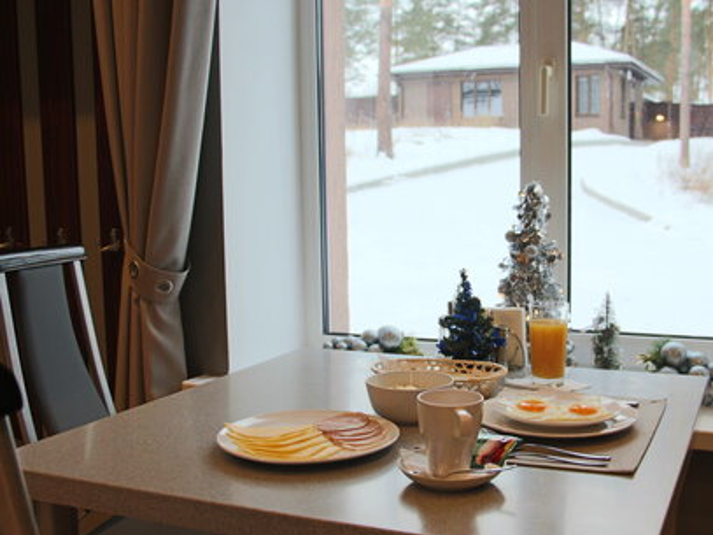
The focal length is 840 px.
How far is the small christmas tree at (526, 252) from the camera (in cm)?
204.3
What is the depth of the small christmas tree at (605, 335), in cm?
212.9
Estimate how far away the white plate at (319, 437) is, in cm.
129.3
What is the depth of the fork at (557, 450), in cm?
123.4
